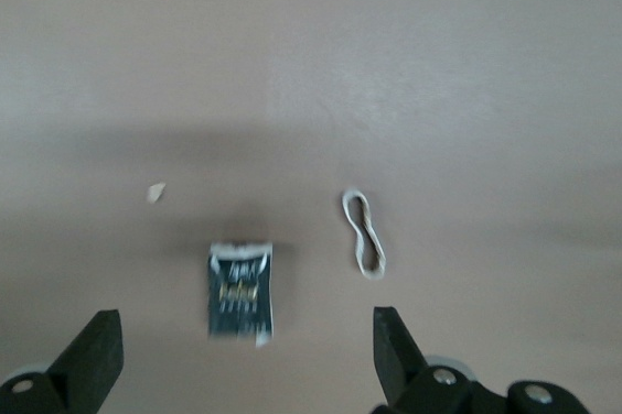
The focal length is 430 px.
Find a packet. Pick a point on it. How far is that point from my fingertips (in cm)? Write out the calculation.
Where the fingertips would meet: at (248, 316), depth ≈ 16.4 cm
Packet: at (240, 290), depth ≈ 35.1 cm
Ahead = object depth − fingertip depth = 35.1 − 16.4 = 18.7 cm
Right of the fingertips ≈ -1.8 cm
Down from the fingertips ≈ 4.6 cm
Distance = √(ahead² + right² + down²) = √(18.7² + (-1.8)² + 4.6²) = 19.3 cm
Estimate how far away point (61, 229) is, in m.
0.382
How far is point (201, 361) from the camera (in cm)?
38.7
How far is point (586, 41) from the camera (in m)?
0.332
